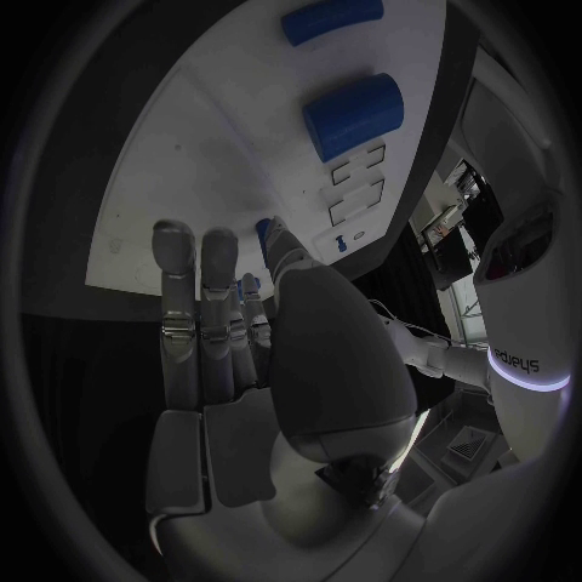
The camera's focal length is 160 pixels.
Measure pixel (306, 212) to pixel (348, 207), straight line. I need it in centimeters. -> 4.9 cm
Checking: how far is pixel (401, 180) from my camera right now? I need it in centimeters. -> 17.8 cm
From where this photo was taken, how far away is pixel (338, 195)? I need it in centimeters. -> 14.8 cm
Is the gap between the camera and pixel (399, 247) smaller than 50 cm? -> nope
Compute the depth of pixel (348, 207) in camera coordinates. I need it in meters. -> 0.168 m
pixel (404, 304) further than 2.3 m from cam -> nope
